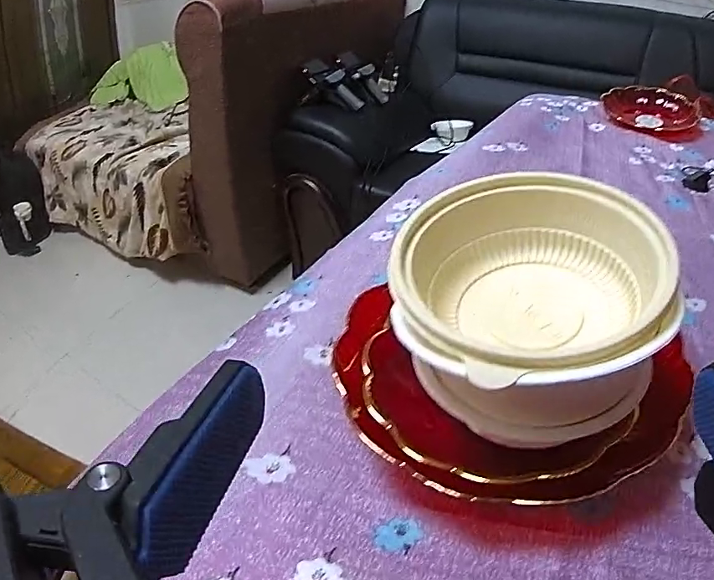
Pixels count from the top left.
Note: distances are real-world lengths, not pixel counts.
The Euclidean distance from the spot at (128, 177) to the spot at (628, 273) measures one hundred seventy-four centimetres.
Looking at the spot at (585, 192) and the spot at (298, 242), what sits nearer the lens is the spot at (585, 192).
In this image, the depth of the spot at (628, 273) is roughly twenty-six centimetres.
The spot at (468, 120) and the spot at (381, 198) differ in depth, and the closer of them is the spot at (381, 198).
